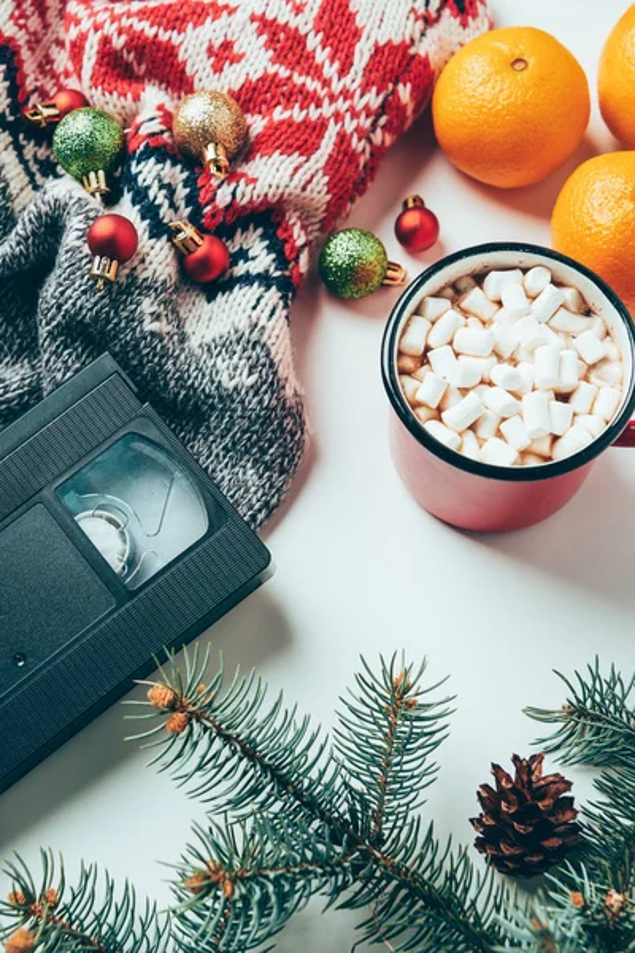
Prompt: Tell me the actual length of the small red ornament at (110, 245).
1. 1.1 inches
2. 2.4 inches
Response: 1.

Prompt: Tell me the width of the pine cone in the real world.
1. 3.3 inches
2. 1.7 inches
3. 11.5 inches
4. 6.1 inches
Response: 2.

Prompt: Would the orange fruit at (511, 107) go between two walls 6 inches apart?
1. Yes
2. No
Response: 1.

Prompt: Q: distance between the small red ornament at (110, 245) and the pine cone at (526, 818)?
1. 5.3 inches
2. 10.6 inches
Response: 2.

Prompt: Confirm or deny: the gold glitter bauble at (210, 129) is wider than 3 inches.
1. No
2. Yes
Response: 1.

Prompt: Is the breadth of the green glitter bauble at (88, 142) smaller than 2 inches?
1. Yes
2. No
Response: 1.

Prompt: Please work out how wide the small red ornament at (110, 245) is.
Response: 0.7 inches.

